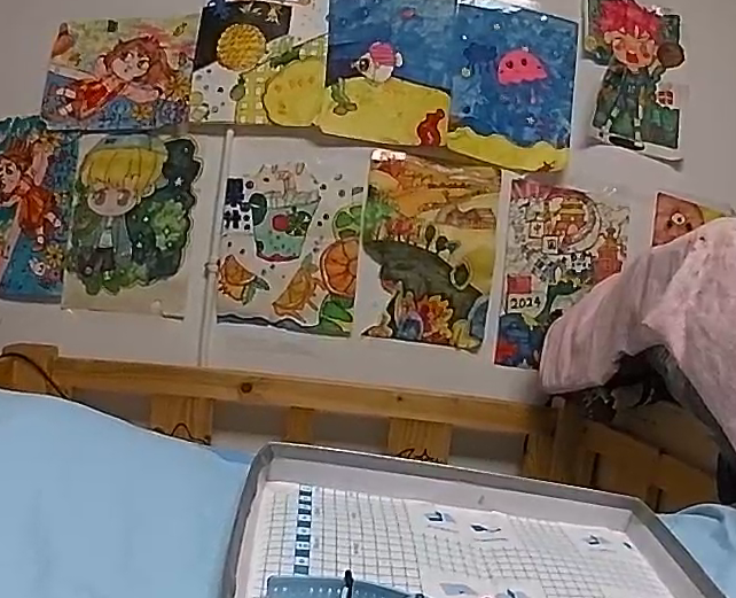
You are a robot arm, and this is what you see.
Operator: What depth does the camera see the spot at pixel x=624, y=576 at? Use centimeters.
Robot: 50.9 centimeters
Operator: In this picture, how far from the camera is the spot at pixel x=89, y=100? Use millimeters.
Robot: 1312 millimeters
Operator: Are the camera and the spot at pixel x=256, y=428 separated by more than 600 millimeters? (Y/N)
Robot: Y
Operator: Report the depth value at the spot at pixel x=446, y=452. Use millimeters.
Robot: 1302 millimeters
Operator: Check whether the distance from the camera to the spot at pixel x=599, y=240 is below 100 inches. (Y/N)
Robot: Y
